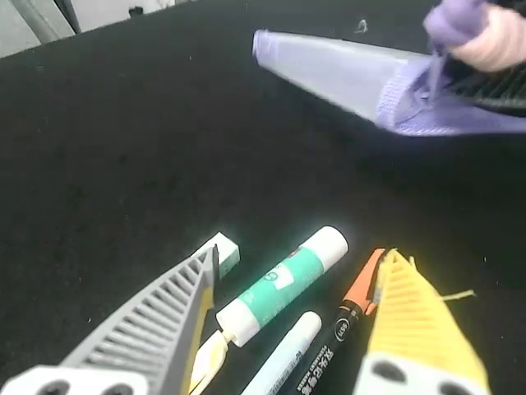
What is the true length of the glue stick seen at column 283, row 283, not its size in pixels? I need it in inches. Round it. About 3 inches.
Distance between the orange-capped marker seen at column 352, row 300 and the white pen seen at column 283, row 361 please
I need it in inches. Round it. About 2 inches.
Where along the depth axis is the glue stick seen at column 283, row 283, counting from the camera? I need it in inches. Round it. About 8 inches.
